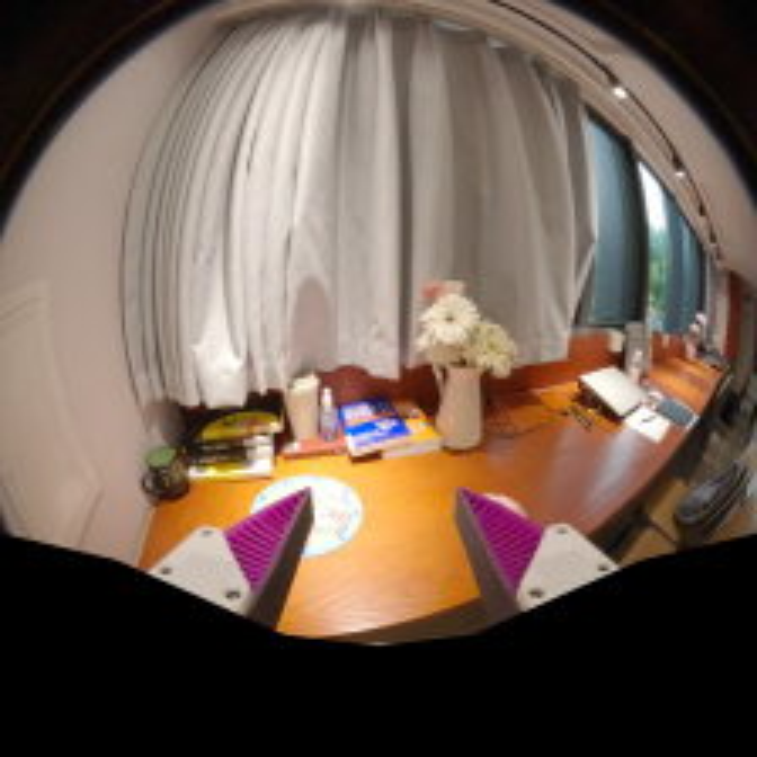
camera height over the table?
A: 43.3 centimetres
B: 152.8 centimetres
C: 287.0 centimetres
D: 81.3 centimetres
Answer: A
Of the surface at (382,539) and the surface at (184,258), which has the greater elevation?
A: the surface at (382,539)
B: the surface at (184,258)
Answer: B
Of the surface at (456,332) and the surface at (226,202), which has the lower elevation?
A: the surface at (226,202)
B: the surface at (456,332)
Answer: B
